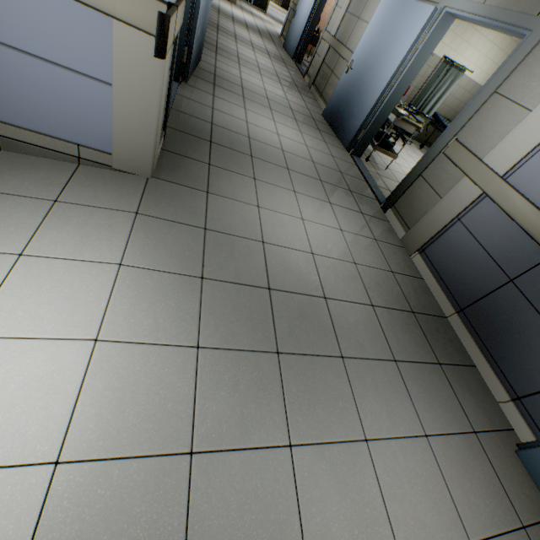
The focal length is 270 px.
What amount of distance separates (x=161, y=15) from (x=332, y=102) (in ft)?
16.5

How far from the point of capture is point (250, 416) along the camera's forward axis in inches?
55.3

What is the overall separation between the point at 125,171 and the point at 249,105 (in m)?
3.04

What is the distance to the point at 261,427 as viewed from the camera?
54.9 inches

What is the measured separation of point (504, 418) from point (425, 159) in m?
2.81

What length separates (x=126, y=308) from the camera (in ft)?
4.93

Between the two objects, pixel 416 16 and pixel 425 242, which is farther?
pixel 416 16

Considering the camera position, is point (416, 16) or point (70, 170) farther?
point (416, 16)

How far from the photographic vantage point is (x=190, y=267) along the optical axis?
6.09 ft

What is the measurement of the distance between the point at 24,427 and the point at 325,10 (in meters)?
14.4

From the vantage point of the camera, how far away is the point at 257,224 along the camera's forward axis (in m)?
2.47

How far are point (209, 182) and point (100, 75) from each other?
1.08 m

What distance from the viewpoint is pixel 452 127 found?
3.07 meters

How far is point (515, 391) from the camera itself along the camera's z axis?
2174 mm

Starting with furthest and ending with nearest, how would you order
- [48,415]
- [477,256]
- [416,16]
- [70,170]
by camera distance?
[416,16] > [477,256] > [70,170] > [48,415]

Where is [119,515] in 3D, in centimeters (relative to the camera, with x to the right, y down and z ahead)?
(-56, 91, 100)

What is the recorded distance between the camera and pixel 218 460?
123 cm

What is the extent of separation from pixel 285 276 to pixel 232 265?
447 millimetres

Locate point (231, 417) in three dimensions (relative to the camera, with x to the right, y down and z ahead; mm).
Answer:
(-195, 746, 1368)

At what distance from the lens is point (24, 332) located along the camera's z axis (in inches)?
50.3

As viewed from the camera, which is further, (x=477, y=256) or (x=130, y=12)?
(x=477, y=256)

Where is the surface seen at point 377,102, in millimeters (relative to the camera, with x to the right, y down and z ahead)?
(1734, -2699, 4352)

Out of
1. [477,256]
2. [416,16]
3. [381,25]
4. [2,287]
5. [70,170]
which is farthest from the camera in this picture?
[381,25]
